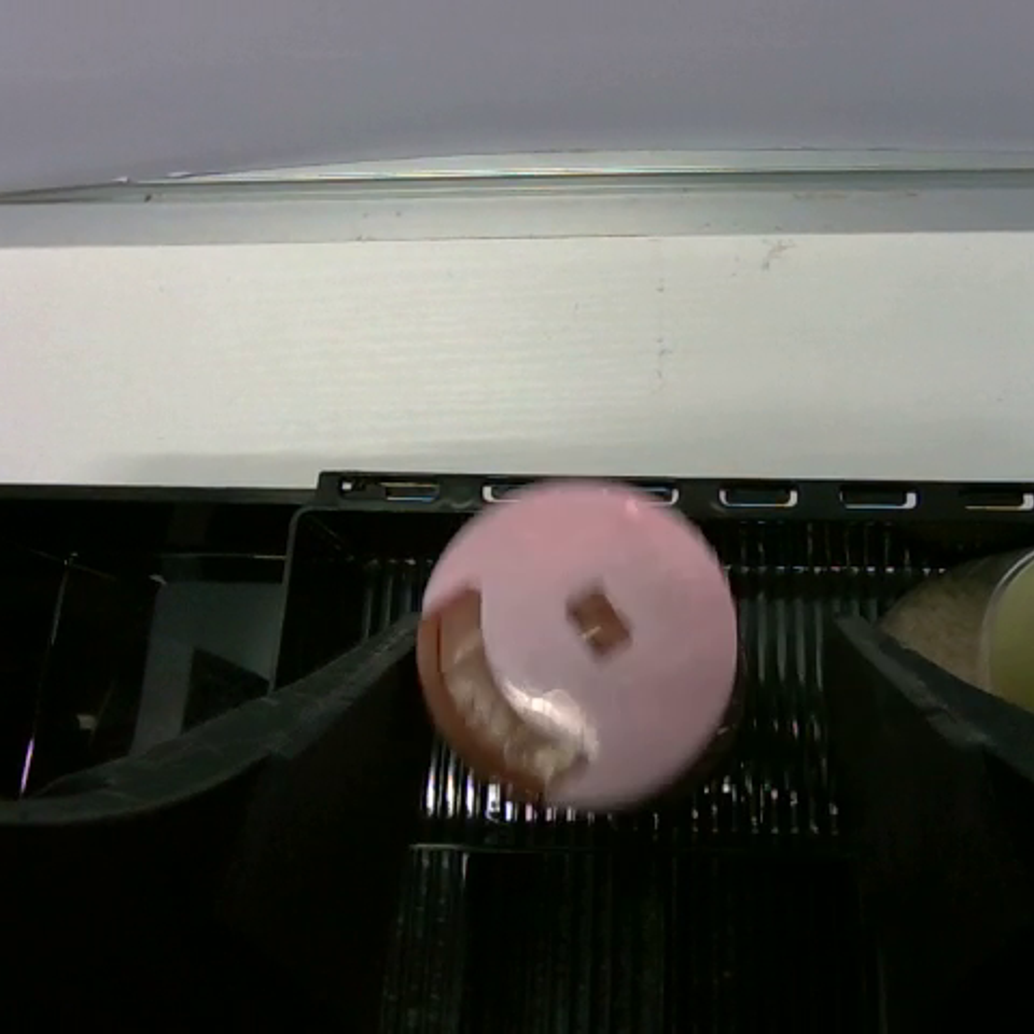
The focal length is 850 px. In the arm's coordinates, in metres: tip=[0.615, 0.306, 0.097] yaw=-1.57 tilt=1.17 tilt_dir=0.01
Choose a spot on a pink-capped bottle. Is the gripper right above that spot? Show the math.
Pink-capped bottle: pixel (578, 640)
Going straight down, the gripper lands at: (630, 632)
Offset right in the picture ≈ -0.006 m
Offset up in the picture ≈ -0.007 m
Picture right, in the arm's axes = (cos(yaw), sin(yaw)) = (cos(-1.57), sin(-1.57)) = (0.001, -1.000)
Picture up, in the arm's axes = (-sin(yaw), cos(yaw)) = (1.000, 0.001)
Move = offset right × picture right + offset up × picture up = -0.006 × (0.001, -1.000) + (-0.007) × (1.000, 0.001) = (-0.007, 0.006) m
Goal = tip + move = (0.615, 0.306) + (-0.007, 0.006) = (0.608, 0.312) m
Distance to move = √((-0.007)² + 0.006²) = 0.009 m
Lined up (within 0.02 m)? 0.009 < 0.02, so yes
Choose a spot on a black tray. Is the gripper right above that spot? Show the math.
Black tray: pixel (123, 615)
Going straight down, the gripper lands at: (630, 632)
Offset right in the picture ≈ -0.140 m
Offset up in the picture ≈ 0.018 m
Picture right, in the arm's axes = (cos(yaw), sin(yaw)) = (cos(-1.57), sin(-1.57)) = (0.001, -1.000)
Picture up, in the arm's axes = (-sin(yaw), cos(yaw)) = (1.000, 0.001)
Move = offset right × picture right + offset up × picture up = -0.140 × (0.001, -1.000) + 0.018 × (1.000, 0.001) = (0.018, 0.140) m
Goal = tip + move = (0.615, 0.306) + (0.018, 0.140) = (0.633, 0.446) m
Distance to move = √(0.018² + 0.140²) = 0.141 m
Lined up (within 0.02 m)? 0.141 ≥ 0.02, so no
